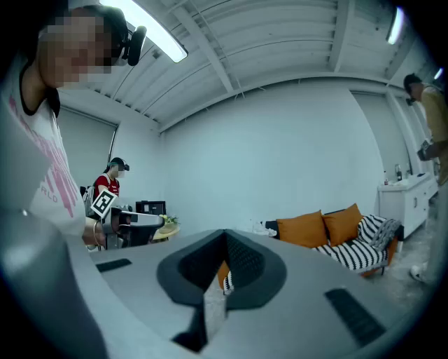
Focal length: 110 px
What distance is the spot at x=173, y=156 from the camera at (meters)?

Approximately 1.88 m

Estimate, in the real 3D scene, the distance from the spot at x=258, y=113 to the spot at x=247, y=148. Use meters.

Approximately 0.57 m

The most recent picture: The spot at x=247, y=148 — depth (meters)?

Approximately 1.35 m

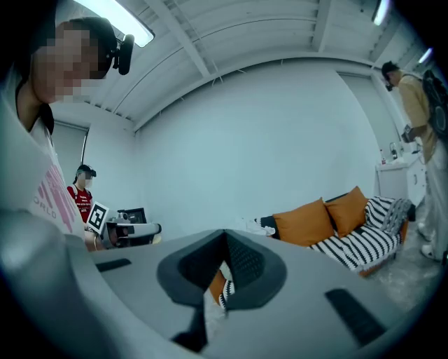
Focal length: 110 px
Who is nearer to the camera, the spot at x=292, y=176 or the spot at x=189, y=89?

The spot at x=292, y=176

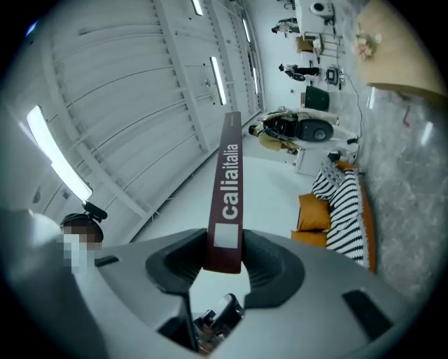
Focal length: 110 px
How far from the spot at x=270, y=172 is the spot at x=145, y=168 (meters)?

Approximately 2.01 m

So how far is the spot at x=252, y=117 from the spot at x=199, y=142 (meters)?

Approximately 3.02 m

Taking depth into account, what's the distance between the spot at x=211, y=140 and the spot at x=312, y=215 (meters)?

Approximately 2.49 m

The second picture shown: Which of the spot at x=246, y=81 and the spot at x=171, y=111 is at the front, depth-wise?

The spot at x=246, y=81

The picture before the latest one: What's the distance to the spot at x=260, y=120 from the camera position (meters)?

Approximately 1.06 m

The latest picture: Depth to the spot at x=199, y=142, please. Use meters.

Approximately 2.25 m

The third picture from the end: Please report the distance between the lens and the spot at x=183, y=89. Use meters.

Approximately 1.37 m

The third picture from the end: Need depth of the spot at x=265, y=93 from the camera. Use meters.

Approximately 1.34 m

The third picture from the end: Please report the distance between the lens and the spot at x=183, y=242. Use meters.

Approximately 0.07 m

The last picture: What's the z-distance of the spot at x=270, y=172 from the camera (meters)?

Approximately 1.67 m

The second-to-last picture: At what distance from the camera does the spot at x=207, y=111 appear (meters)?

Approximately 1.26 m

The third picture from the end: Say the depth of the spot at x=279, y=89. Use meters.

Approximately 1.25 m

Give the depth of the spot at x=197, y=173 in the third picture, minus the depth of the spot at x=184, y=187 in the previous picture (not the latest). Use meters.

0.88 m

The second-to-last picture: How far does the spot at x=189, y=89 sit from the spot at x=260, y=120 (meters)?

Approximately 1.15 m

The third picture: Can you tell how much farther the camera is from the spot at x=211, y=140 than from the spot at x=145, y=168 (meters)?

Approximately 1.15 m

